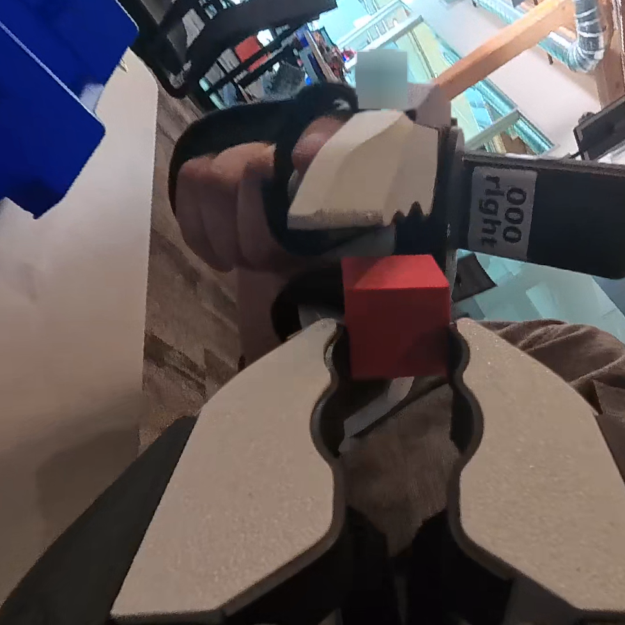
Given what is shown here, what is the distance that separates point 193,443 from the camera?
9.0cm

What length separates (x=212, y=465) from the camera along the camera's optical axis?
0.085 metres

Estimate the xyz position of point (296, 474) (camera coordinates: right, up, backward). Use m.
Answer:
(-0.002, -0.026, -0.081)

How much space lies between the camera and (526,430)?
8.3cm

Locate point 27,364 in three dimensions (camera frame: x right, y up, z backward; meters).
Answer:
(-0.150, -0.032, -0.310)

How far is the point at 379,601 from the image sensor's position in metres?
0.301

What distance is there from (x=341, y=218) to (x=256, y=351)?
0.180m

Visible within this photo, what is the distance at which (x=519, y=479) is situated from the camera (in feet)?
0.241

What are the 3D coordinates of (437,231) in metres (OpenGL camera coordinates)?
(0.050, 0.030, -0.199)

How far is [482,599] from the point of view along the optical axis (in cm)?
6.5

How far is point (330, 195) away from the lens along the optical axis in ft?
0.367

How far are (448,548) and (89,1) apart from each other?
504 mm

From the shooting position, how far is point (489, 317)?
4.163 meters

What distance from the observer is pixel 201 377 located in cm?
189.9
